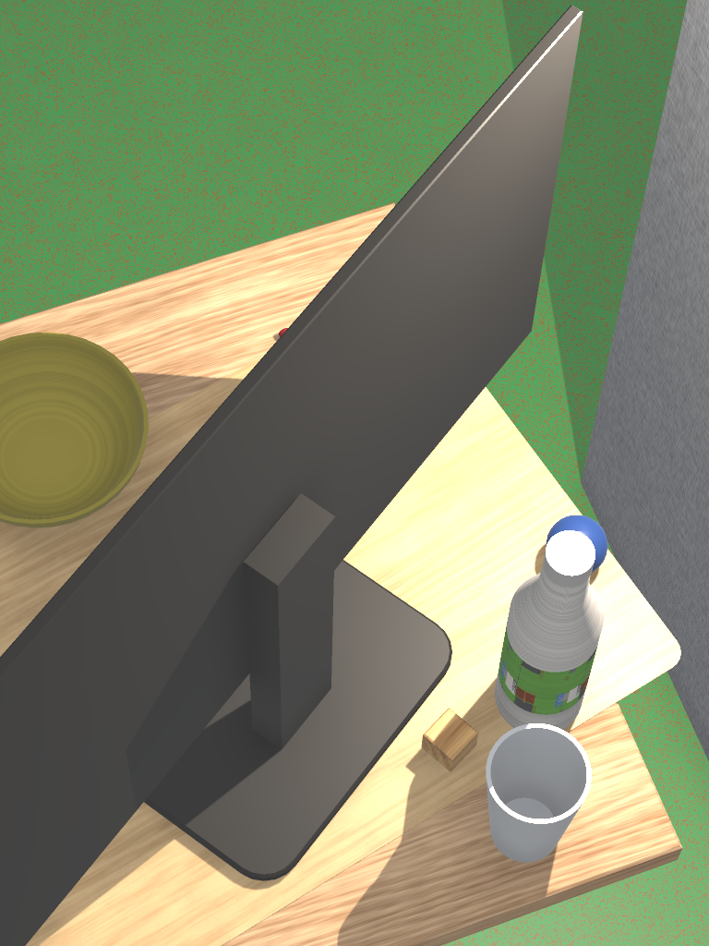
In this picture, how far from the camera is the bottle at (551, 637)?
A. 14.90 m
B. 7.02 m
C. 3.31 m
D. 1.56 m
D. 1.56 m
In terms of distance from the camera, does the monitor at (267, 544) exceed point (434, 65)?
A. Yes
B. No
B. No
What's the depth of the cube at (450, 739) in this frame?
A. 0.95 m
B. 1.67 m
B. 1.67 m
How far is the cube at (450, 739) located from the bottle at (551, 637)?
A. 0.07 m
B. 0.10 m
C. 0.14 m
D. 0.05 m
C. 0.14 m
